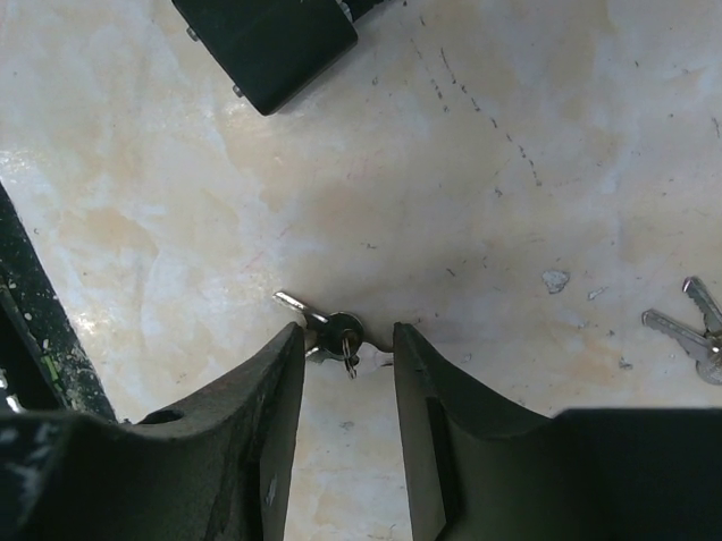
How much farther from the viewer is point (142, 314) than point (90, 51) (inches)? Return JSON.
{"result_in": 1.1}

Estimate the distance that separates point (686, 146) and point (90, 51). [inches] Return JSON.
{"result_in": 6.7}

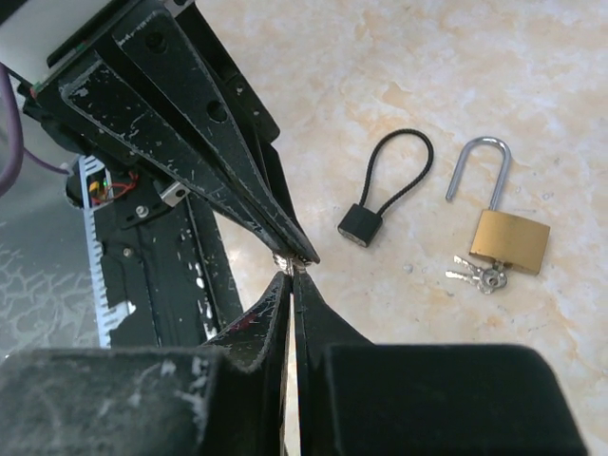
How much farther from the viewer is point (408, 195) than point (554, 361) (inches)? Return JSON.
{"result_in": 3.1}

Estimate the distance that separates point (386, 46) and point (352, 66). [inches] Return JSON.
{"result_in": 1.9}

